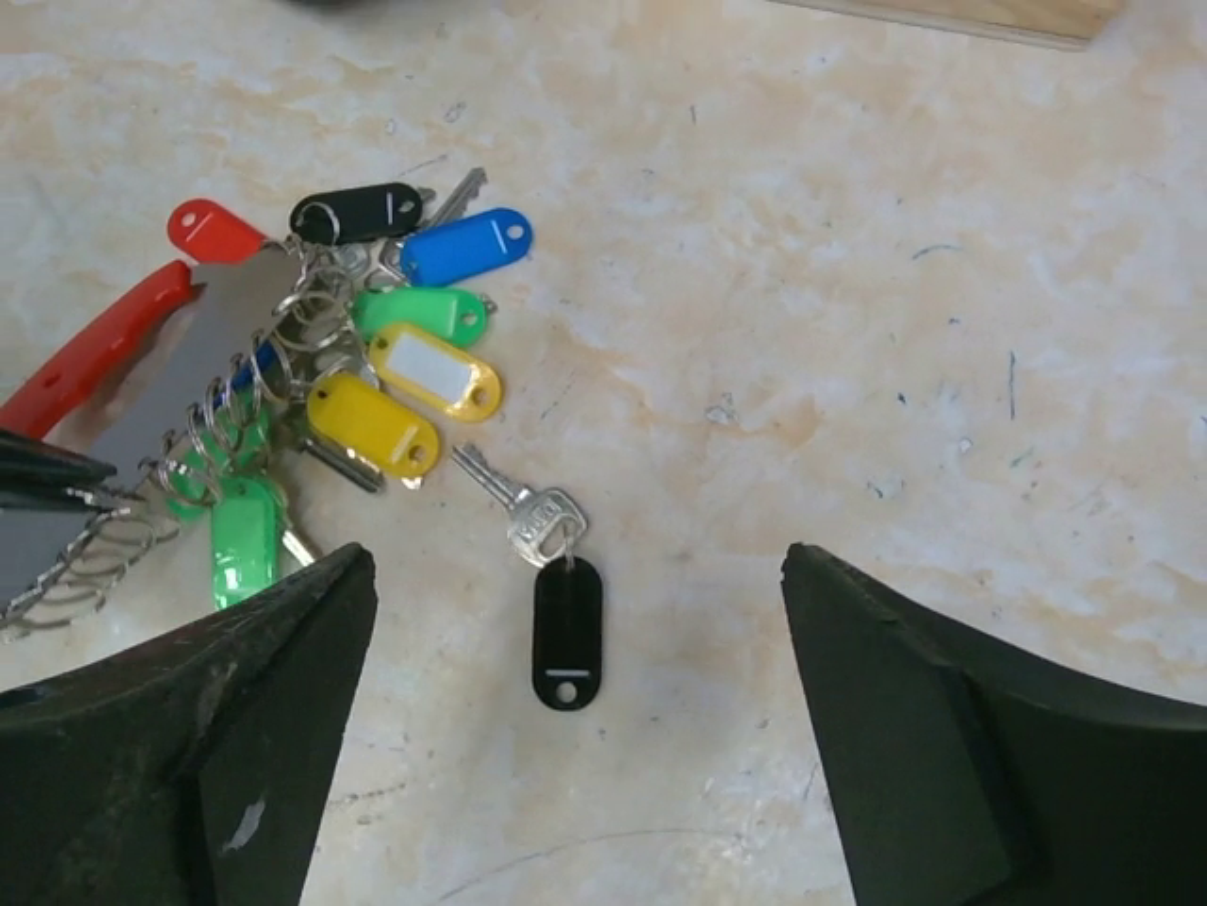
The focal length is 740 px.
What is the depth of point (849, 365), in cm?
25.7
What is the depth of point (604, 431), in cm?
25.3
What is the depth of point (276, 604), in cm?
10.8
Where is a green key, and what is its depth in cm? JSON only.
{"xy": [446, 312], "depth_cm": 26.0}
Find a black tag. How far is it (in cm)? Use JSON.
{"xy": [568, 614], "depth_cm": 23.6}
